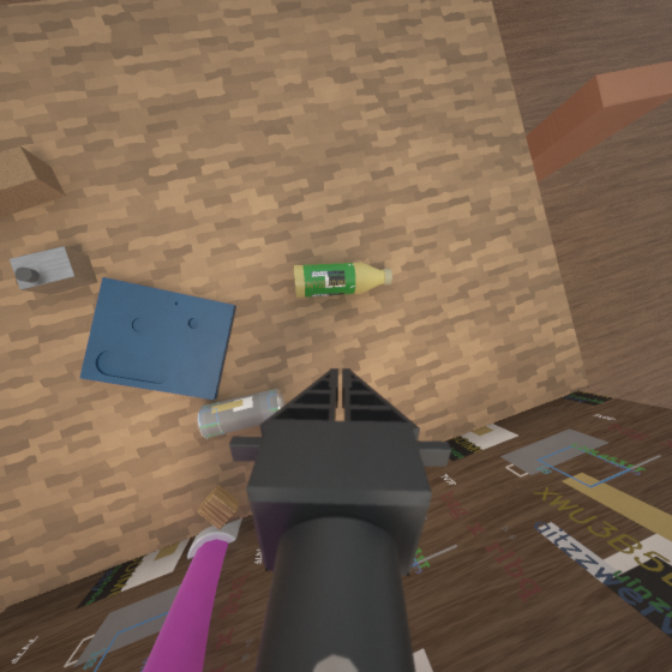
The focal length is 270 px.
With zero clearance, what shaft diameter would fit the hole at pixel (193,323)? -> 18 mm
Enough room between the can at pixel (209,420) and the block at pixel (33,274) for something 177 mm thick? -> yes
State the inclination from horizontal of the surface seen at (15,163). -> 0°
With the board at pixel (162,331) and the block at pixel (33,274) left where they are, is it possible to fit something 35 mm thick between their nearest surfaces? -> no
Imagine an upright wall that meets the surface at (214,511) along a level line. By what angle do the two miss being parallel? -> 90°
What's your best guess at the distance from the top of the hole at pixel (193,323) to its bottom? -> 8 mm
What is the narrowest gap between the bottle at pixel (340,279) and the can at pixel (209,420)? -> 162 mm
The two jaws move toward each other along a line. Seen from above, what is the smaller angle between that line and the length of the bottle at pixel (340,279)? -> 6°
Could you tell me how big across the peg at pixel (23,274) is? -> 21 mm
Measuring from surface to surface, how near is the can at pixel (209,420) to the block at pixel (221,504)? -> 94 mm
